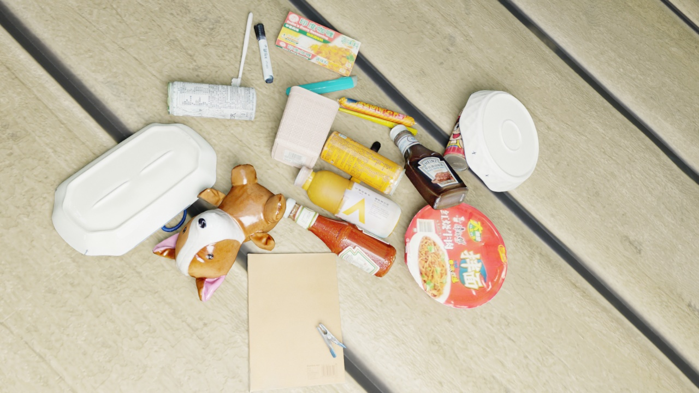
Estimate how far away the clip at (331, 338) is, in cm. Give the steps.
Edges: (319, 323), (343, 348)
Real span across the view ~ 5.5 cm
Span in the image = sqrt((343 - 319)**2 + (348 - 323)**2) = 35 px
Focal length ~ 500 px
Depth = focal length * real span / span in the image = 500 * 5.5 / 35 = 78.6 cm
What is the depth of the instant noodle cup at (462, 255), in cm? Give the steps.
Edges: (462, 202), (462, 308)
Real span across the view ~ 18.7 cm
Span in the image = 308 - 202 = 106 px
Depth = focal length * real span / span in the image = 500 * 18.7 / 106 = 88.2 cm
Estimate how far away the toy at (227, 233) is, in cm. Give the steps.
Edges: (184, 274), (269, 190)
Real span across the view ~ 18.3 cm
Span in the image = sqrt((269 - 184)**2 + (274 - 190)**2) = 120 px
Depth = focal length * real span / span in the image = 500 * 18.3 / 120 = 76.2 cm
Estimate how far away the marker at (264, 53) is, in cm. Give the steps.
Edges: (258, 23), (270, 83)
Real span across the view ~ 11.7 cm
Span in the image = sqrt((270 - 258)**2 + (83 - 23)**2) = 61 px
Depth = focal length * real span / span in the image = 500 * 11.7 / 61 = 95.9 cm
